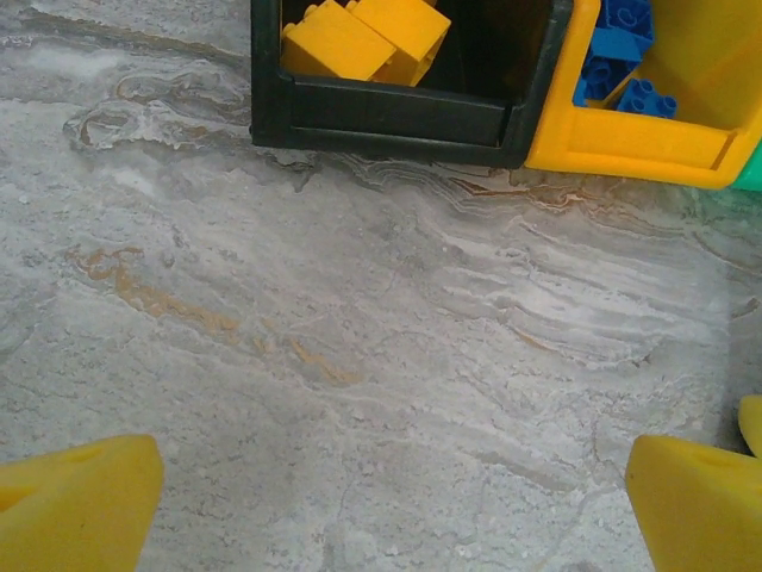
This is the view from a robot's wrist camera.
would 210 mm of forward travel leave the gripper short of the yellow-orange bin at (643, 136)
No.
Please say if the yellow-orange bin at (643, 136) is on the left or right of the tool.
right
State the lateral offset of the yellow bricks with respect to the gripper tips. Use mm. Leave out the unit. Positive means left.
+15
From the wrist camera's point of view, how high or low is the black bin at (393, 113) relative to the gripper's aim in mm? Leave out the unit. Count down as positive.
-53
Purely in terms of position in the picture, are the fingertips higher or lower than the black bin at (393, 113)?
Lower.
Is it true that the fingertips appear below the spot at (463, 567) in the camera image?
No.
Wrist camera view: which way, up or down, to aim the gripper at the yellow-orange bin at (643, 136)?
up
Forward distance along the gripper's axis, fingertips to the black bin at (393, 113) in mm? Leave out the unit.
135
